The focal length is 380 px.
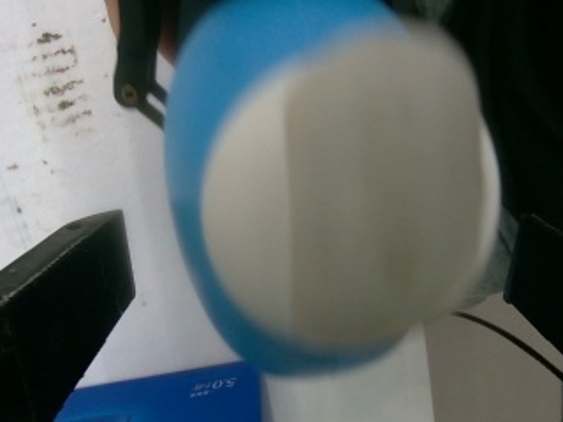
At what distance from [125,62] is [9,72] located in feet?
0.69

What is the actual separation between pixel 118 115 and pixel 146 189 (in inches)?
2.21

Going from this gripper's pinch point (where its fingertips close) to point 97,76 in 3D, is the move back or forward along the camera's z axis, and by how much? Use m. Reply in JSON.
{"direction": "forward", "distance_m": 0.153}

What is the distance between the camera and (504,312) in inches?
39.28

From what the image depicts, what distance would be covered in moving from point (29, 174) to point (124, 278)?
0.777ft

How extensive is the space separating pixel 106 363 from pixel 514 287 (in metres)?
0.31

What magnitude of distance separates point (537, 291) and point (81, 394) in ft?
1.08

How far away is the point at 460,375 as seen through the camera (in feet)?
3.37

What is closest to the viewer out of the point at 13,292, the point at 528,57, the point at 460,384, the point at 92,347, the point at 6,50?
the point at 13,292

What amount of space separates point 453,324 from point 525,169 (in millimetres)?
776

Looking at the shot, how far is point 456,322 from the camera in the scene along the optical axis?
99.4cm

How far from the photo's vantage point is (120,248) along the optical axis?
9.1cm

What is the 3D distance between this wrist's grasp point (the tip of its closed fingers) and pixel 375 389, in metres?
0.27

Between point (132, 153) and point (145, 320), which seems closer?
point (132, 153)

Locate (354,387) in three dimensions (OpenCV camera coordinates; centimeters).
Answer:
(6.2, 15.0, 32.3)

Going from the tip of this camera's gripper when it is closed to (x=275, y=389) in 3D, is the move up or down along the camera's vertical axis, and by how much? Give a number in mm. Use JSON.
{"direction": "down", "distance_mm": 143}

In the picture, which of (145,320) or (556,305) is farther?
(145,320)

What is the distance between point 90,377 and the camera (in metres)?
0.30

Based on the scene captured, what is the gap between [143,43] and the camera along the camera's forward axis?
0.367ft

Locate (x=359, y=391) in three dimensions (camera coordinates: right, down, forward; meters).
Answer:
(0.067, 0.154, 0.324)

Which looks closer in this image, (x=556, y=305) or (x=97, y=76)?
(x=556, y=305)

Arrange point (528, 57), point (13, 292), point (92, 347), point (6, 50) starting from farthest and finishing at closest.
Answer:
point (528, 57) > point (6, 50) > point (92, 347) > point (13, 292)

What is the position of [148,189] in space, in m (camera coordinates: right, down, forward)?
(-0.099, -0.016, 0.282)

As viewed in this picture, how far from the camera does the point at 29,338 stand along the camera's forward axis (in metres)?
0.06

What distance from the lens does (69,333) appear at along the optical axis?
0.237ft

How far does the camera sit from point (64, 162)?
0.28 metres

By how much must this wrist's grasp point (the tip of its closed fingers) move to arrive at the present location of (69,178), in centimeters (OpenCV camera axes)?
(-16.6, -3.0, 16.5)
